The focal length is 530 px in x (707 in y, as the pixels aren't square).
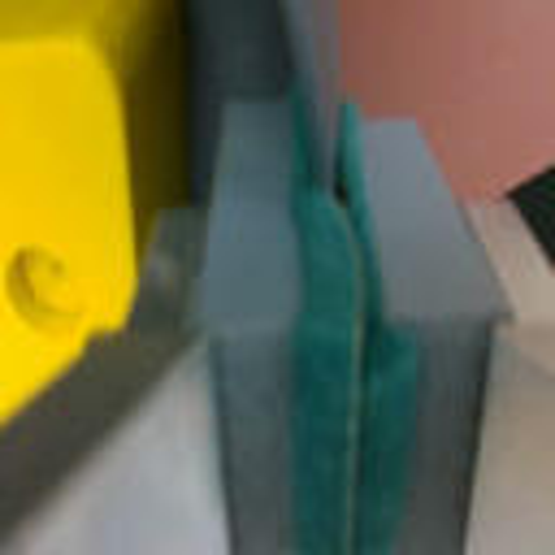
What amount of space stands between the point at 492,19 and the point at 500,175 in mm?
30

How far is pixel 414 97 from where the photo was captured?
0.138 m

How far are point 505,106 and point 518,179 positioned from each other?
0.050ft

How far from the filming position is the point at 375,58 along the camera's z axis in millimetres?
135

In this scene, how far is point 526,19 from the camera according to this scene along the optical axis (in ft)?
0.426

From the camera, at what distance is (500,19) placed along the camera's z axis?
5.14 inches

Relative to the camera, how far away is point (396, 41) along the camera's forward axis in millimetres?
133

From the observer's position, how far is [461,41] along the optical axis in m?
0.133

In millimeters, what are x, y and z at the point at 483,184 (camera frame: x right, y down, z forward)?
(56, -20, 144)

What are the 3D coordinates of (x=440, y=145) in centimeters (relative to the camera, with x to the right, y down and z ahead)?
(4.4, -2.8, 14.2)

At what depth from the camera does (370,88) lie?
13.7 cm

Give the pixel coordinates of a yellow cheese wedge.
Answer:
(67, 218)

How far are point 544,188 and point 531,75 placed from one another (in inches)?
0.96

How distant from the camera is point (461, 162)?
0.143 meters
